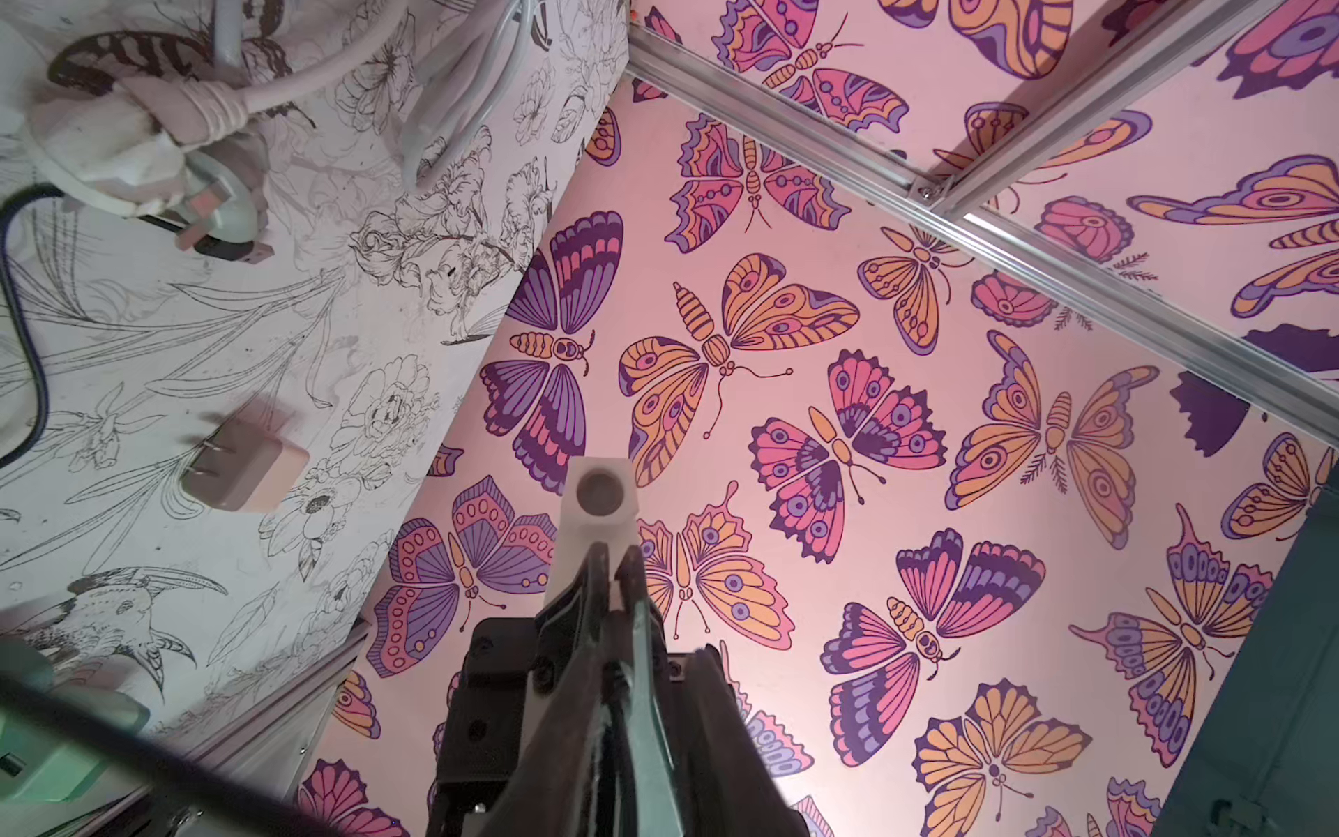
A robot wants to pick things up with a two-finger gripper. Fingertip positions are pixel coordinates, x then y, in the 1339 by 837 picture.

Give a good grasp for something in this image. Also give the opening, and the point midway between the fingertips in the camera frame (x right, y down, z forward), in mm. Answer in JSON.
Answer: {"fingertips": [[203, 513], [274, 409]], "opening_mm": 63, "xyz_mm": [-232, 26, 267]}

